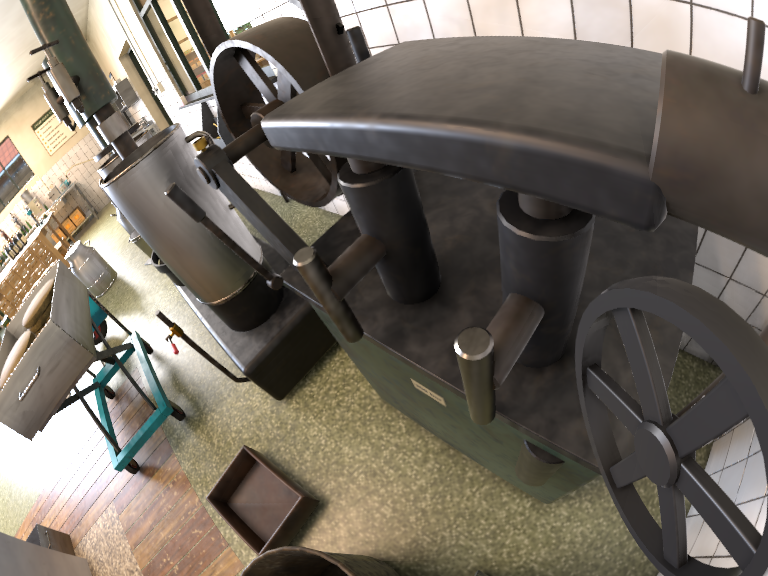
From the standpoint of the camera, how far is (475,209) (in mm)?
769

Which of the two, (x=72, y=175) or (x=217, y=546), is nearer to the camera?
(x=217, y=546)

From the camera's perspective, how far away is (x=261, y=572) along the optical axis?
687mm

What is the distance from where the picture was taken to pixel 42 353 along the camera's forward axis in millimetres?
831

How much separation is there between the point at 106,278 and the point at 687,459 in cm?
406.1

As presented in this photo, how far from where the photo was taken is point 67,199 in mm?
4845

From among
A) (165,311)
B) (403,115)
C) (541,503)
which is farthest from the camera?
(165,311)

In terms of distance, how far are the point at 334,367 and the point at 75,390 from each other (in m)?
1.490

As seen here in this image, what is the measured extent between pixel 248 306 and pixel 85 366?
2.568 feet

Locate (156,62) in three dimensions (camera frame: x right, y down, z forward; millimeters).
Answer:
(-2228, -2208, 2384)

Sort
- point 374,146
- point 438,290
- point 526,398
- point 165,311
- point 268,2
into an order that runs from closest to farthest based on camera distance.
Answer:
point 374,146, point 526,398, point 438,290, point 268,2, point 165,311

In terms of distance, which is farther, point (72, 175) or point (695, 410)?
point (72, 175)

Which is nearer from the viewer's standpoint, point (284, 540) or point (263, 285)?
point (284, 540)

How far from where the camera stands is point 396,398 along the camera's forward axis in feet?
3.551

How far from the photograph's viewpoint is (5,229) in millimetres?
3883

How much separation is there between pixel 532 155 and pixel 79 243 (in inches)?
155.35

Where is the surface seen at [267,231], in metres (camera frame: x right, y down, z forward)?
(-0.259, -0.125, 0.736)

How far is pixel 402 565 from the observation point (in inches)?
35.43

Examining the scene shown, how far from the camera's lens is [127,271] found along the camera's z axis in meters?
2.929

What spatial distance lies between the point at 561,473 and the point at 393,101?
27.02 inches

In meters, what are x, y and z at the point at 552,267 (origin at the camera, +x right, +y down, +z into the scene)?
(0.171, -0.021, 0.325)

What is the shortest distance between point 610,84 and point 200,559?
6.084 ft

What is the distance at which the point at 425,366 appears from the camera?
0.555 meters
